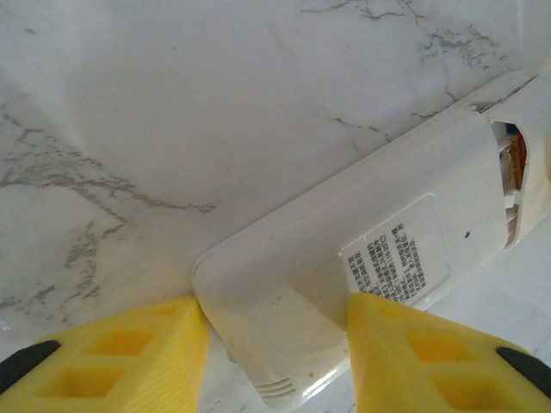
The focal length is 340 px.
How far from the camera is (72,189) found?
73mm

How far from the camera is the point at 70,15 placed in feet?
0.21

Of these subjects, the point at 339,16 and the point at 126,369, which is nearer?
the point at 126,369

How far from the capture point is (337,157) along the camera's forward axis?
0.320ft

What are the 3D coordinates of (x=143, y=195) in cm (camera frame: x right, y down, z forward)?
(-3.1, -0.2, 7.9)

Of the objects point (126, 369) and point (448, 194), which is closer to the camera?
point (126, 369)

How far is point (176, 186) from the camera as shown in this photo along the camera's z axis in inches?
3.21

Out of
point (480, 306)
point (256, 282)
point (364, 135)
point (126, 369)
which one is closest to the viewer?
point (126, 369)

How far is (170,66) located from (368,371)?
0.08 metres

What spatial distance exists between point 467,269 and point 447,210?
0.03 meters

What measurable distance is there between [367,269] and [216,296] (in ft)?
0.13

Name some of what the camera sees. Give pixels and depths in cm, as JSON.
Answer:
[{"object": "remote control", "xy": [344, 242], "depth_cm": 8.4}, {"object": "orange-ended battery", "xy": [516, 158], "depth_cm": 10.1}]

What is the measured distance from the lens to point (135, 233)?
80 millimetres

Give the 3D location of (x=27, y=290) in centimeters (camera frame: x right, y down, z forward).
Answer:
(-5.5, 1.9, 7.4)

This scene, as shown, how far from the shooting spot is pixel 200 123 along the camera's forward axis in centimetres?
8.0

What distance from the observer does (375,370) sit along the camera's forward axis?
2.72 inches

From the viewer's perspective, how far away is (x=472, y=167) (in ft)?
0.31
